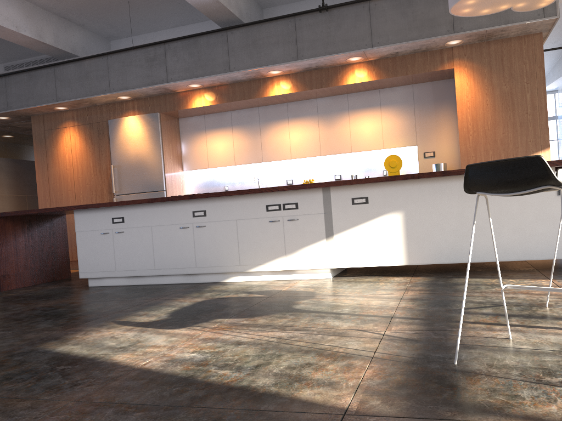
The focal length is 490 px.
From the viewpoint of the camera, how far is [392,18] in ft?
20.2

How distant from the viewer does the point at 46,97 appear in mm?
7748

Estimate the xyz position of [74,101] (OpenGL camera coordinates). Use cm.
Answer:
(-360, 189, -770)

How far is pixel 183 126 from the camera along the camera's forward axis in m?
8.22

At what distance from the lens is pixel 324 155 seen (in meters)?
7.53

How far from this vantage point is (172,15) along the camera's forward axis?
7727 millimetres

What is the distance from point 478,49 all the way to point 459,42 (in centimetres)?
28

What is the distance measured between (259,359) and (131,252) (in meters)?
3.64

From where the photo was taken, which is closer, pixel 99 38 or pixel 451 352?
pixel 451 352

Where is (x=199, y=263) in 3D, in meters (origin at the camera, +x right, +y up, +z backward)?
(-1.10, -0.46, -5.25)

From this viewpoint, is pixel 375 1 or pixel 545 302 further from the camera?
pixel 375 1

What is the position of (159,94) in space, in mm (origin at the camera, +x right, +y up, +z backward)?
(-2235, 1997, -7627)

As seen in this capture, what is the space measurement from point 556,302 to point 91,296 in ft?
13.6

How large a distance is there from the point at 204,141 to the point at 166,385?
6495 mm

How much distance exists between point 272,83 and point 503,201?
404cm

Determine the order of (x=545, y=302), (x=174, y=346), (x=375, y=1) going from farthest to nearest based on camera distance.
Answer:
(x=375, y=1) > (x=545, y=302) > (x=174, y=346)

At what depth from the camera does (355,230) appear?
4743 millimetres

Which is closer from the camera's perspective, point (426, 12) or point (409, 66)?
point (426, 12)

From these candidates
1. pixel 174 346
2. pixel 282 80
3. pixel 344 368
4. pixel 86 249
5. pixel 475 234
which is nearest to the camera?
pixel 344 368

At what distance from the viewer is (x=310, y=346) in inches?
97.2

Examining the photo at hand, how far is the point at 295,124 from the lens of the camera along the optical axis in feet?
25.1

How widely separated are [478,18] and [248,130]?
3.74 m

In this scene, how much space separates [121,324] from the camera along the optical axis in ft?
11.0
